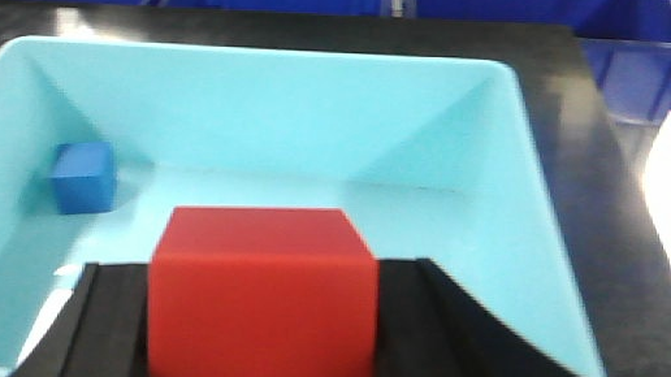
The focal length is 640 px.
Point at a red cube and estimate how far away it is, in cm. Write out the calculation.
Position in the image: (262, 294)
Endpoints: (148, 335), (375, 335)
Span in the image = 375 − 148 = 227 px
True span ≈ 3.2 cm
Distance from the camera = focal length × true span / span in the image = 640 × 3.2 / 227 = 9.0 cm
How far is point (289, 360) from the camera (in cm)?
9.4
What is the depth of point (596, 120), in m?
0.50
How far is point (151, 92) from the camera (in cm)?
42.9
